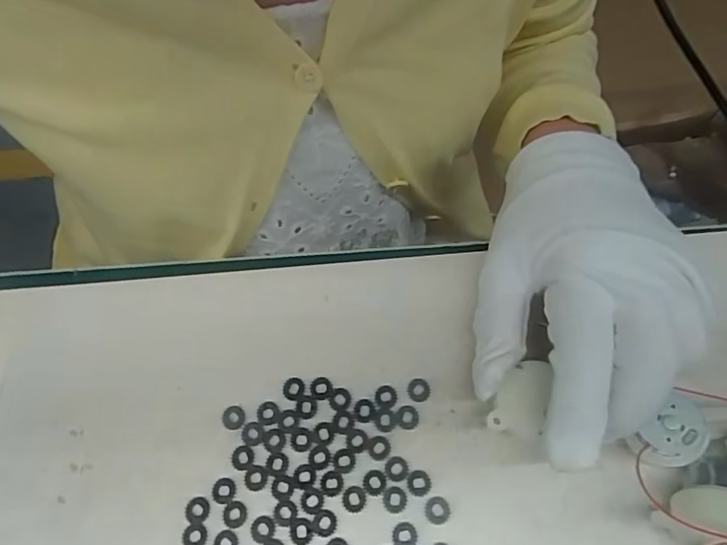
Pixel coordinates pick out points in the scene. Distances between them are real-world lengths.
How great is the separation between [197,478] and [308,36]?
0.202 meters

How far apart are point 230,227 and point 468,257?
126 millimetres

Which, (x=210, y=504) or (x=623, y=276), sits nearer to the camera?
(x=623, y=276)

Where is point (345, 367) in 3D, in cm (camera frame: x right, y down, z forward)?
(-0.9, 4.5, 24.6)

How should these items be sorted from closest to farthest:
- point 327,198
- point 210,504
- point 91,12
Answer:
point 91,12, point 210,504, point 327,198

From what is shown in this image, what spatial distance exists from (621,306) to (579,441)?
54 millimetres

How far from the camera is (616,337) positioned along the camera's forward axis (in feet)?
0.653

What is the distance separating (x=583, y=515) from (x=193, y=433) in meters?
0.173

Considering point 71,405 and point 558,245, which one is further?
point 71,405

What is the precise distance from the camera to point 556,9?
330 millimetres

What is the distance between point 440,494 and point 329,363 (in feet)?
0.249

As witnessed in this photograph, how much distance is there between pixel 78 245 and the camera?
41.1 centimetres

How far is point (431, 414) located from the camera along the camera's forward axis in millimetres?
237

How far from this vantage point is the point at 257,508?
0.735 feet

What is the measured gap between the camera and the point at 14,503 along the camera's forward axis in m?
0.229

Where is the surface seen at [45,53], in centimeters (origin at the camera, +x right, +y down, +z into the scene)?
(-12.5, -8.6, 20.4)

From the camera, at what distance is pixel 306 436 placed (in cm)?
23.6

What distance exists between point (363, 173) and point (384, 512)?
169 millimetres

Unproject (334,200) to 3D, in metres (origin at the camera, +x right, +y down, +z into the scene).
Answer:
(-0.016, -0.041, 0.295)

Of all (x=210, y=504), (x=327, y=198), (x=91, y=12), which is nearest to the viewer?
(x=91, y=12)

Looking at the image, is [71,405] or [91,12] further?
[71,405]

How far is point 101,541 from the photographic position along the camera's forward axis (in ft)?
0.731

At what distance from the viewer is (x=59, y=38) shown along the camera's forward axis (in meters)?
0.201
